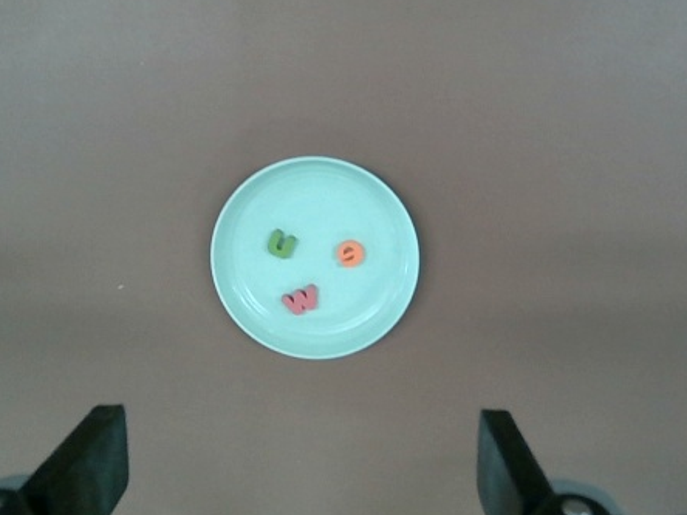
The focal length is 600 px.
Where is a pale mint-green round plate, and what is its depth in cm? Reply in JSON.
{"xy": [324, 201], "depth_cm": 57.6}
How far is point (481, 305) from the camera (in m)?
0.594
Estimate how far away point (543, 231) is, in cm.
57.9
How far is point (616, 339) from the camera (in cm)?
59.5
